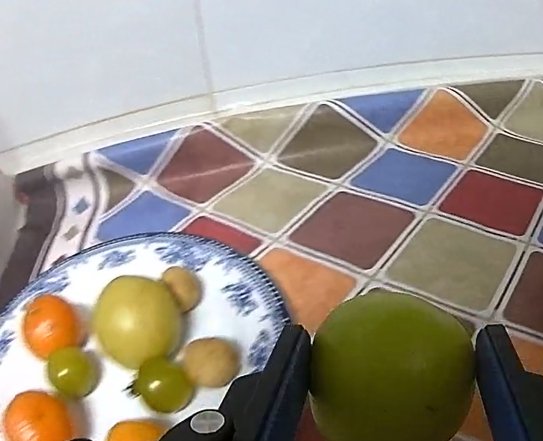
Relative to the surface at column 176, row 375, the surface at column 70, row 224 is further back by 165 millimetres.
From the lens, the surface at column 38, row 232 is about 379 millimetres away.
distance from the surface at column 301, row 340 to the surface at column 70, row 224 is roughly 329 millimetres
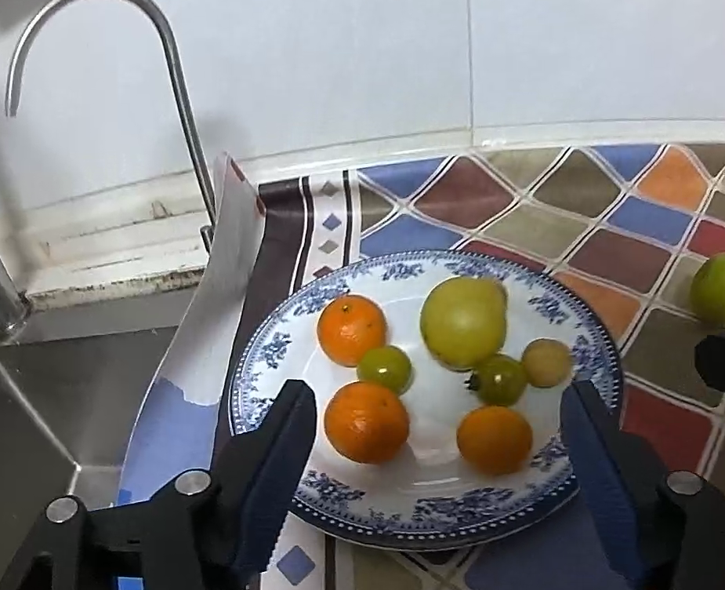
From the lens, the surface at column 119, row 384 is about 337 millimetres away.
distance from the surface at column 216, row 84 to the surface at column 505, row 289 is roughly 299 millimetres
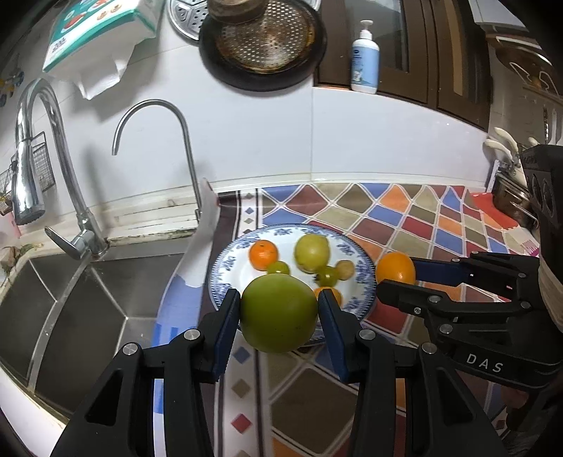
From the lens, the surface at column 201, row 365 is about 63 millimetres away.
distance from the surface at column 244, row 131 to the surface at column 257, row 143 is roughly 35 millimetres
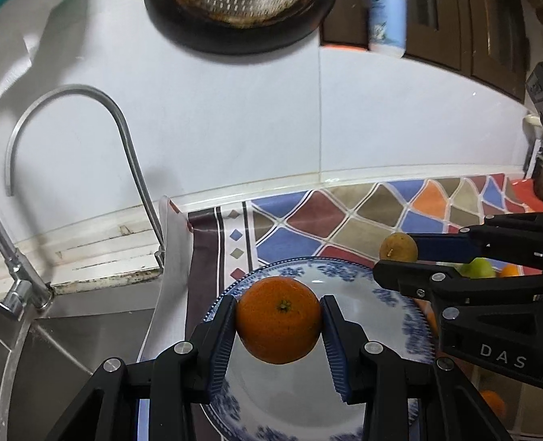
From the lens, the surface at column 382, row 371 is about 58 millimetres away.
distance from the surface at column 69, row 222 to the surface at column 77, row 267 is roughly 77 millimetres
